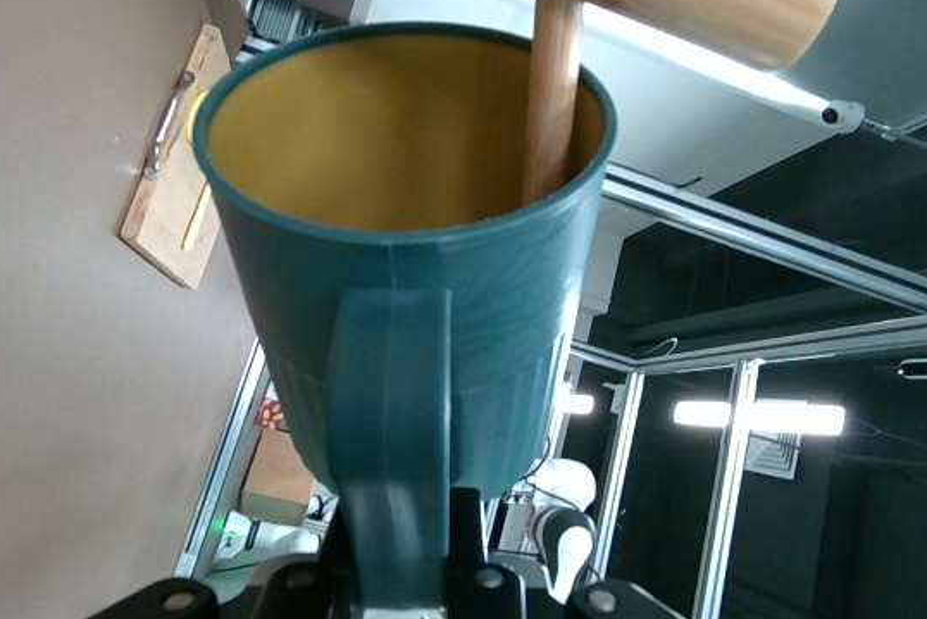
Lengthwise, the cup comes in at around eleven centimetres.
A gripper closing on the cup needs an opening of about six centimetres.
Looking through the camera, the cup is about ten centimetres away.
